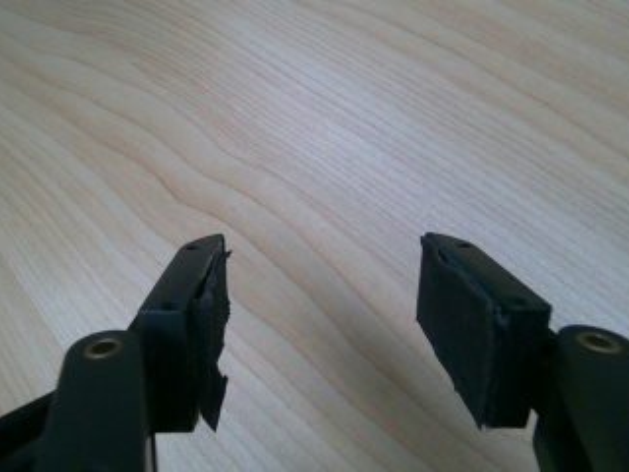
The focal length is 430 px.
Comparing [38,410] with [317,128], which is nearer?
[38,410]

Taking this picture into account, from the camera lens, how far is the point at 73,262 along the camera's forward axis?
165 millimetres

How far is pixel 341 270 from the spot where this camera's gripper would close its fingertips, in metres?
0.04

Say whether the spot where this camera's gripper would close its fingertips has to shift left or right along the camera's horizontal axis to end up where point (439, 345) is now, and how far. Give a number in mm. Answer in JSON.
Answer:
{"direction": "right", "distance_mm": 24}

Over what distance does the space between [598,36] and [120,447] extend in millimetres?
207

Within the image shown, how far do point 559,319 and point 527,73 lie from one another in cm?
9.5

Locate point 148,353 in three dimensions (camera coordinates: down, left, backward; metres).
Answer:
(0.019, 0.027, -0.068)

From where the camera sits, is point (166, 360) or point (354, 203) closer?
point (166, 360)

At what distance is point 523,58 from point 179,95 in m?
0.14

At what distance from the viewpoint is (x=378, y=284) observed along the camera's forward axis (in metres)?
0.15

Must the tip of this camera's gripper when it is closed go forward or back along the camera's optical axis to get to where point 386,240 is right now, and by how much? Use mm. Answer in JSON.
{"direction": "forward", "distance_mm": 40}

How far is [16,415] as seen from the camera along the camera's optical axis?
0.06 m

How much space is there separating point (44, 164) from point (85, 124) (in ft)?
0.08

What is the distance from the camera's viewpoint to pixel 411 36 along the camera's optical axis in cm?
18.3

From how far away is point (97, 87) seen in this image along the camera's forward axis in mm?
197

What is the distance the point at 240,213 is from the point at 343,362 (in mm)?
67

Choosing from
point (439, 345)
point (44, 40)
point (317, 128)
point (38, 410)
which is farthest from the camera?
point (44, 40)

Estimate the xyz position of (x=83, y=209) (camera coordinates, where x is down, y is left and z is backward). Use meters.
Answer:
(-0.011, 0.097, -0.174)

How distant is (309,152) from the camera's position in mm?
169

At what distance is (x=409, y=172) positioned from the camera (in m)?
0.16

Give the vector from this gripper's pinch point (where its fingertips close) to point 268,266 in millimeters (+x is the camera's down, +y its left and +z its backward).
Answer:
(5, 19, -42)

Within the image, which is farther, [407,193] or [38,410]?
[407,193]

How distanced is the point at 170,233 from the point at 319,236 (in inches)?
2.32

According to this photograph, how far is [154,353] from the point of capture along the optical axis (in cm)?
6.8

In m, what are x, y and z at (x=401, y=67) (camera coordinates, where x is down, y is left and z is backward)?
(-0.069, -0.036, -0.178)

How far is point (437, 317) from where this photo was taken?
0.09 metres

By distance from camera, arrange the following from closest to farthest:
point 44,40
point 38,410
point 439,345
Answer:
point 38,410 < point 439,345 < point 44,40
